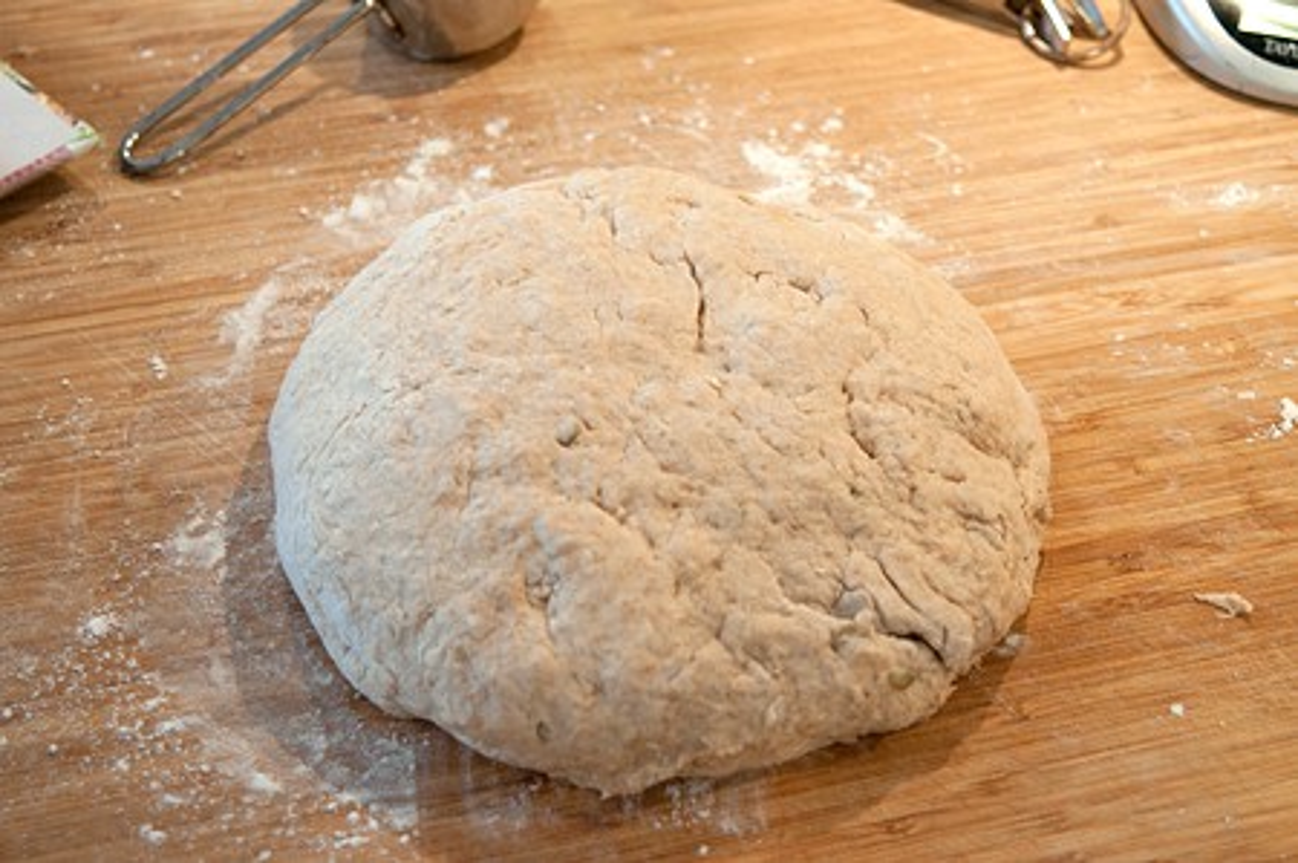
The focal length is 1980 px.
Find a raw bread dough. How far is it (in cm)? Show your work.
Pixel: (653, 480)
Edge pixels: (272, 451), (1045, 503)
Size in the image = √((1045 − 272)² + (503 − 451)²) = 775 px
Physical size ≈ 24.0 cm
Distance from the camera = focal length × physical size / size in the image = 1980 × 24.0 / 775 = 61.3 cm
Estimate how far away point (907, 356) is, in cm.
64.5
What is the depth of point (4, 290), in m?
0.73
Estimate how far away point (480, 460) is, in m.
0.61
